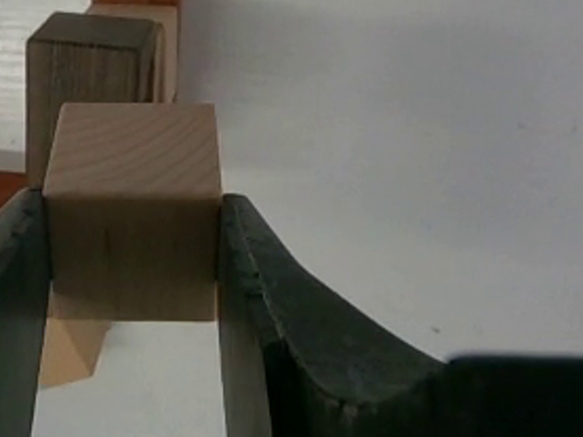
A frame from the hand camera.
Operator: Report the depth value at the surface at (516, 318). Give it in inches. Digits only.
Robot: 13.6
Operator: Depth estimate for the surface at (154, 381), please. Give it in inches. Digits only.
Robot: 14.2
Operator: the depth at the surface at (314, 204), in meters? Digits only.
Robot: 0.321
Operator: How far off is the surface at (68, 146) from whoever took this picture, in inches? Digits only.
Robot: 5.7
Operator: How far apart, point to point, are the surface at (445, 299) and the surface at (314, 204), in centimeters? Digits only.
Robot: 6.5
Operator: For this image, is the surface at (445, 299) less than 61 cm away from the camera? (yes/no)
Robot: Yes
